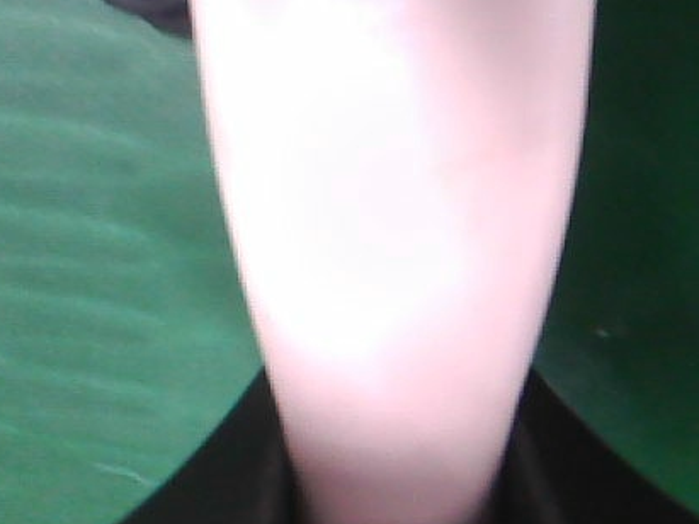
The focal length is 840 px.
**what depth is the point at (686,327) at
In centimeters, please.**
About 17.5 centimeters.

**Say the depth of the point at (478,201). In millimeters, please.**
Depth: 81 millimeters.

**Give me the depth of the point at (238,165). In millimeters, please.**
Estimated at 86 millimeters.

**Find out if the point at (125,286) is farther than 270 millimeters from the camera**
no

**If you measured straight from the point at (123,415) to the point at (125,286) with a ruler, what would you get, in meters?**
Around 0.036 meters, point to point.

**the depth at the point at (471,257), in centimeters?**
I'd say 8.3 centimeters.

